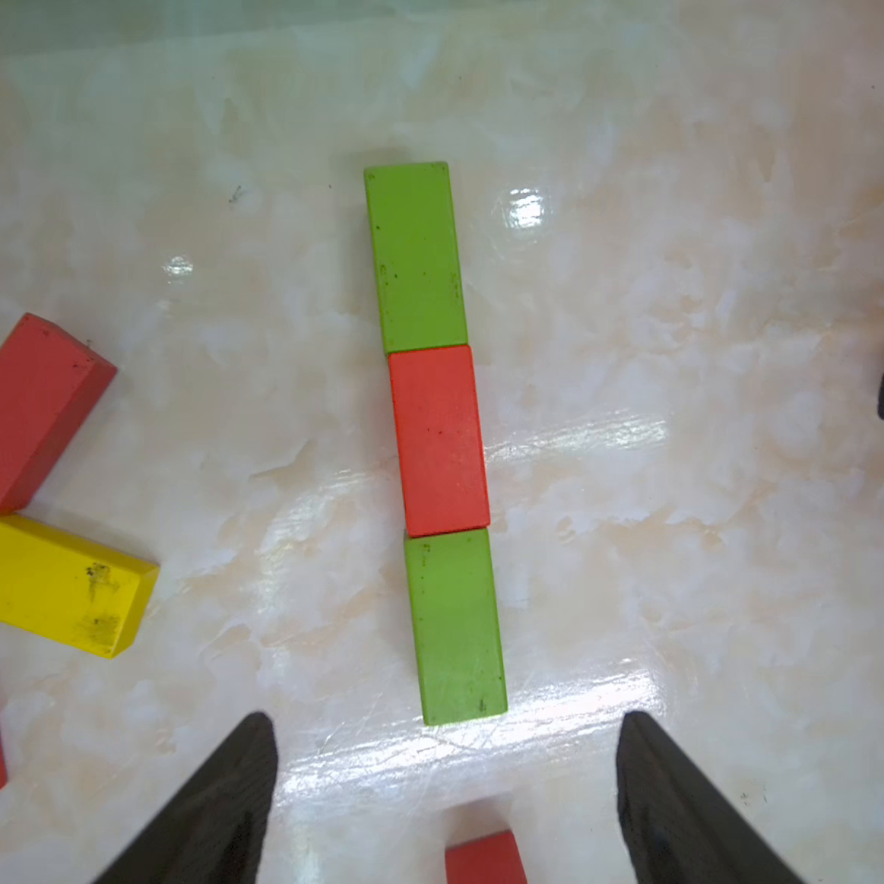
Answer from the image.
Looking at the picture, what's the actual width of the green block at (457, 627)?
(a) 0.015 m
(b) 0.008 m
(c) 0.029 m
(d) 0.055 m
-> (c) 0.029 m
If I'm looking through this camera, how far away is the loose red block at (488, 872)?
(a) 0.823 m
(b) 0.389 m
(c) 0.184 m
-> (c) 0.184 m
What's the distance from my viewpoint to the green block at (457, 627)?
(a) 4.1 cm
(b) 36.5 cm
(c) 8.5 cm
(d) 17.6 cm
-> (d) 17.6 cm
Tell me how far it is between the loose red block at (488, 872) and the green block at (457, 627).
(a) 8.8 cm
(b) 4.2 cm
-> (a) 8.8 cm
